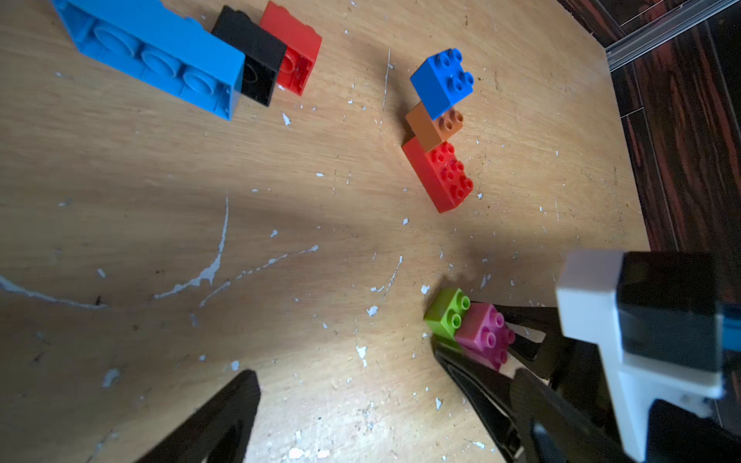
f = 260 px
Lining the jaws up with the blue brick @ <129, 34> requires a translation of 10.9 cm to the left and 11.0 cm up.
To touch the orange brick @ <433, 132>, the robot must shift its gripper 4.0 cm to the right, 6.4 cm up and 14.0 cm forward.
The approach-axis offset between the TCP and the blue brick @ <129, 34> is 7.6 cm.
